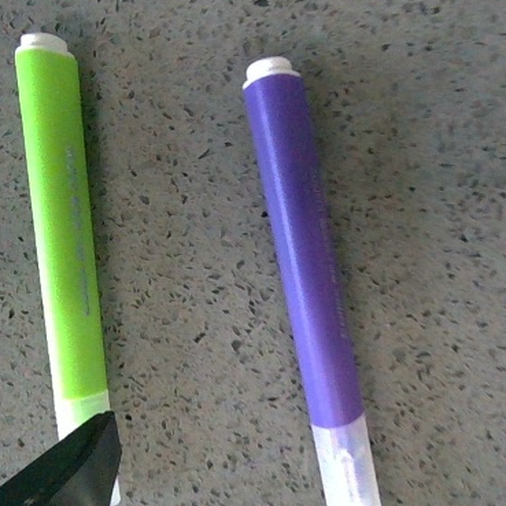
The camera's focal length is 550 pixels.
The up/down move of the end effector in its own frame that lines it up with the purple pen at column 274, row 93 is 2in up.
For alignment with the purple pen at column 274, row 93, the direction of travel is left.
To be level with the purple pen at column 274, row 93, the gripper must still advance 3in.
